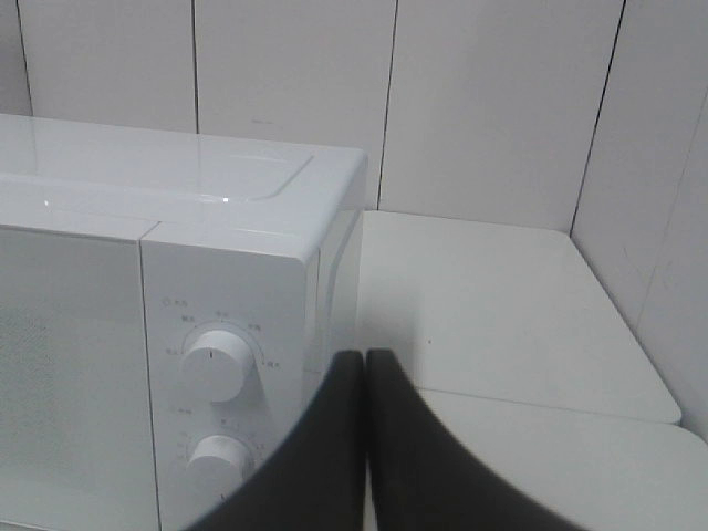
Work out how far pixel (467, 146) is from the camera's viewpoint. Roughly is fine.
Looks like 0.98 m.
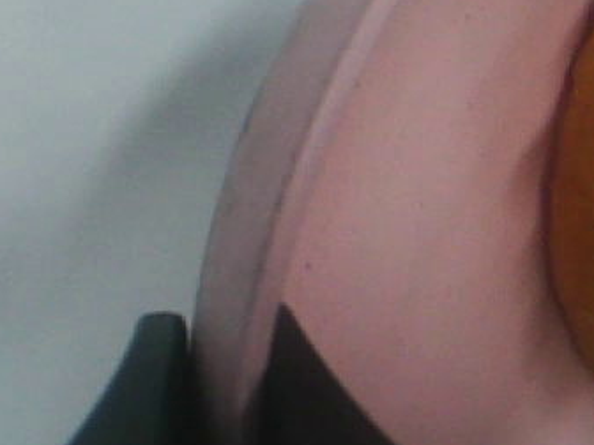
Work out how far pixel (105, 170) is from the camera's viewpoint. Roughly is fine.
Looks like 0.29 m.
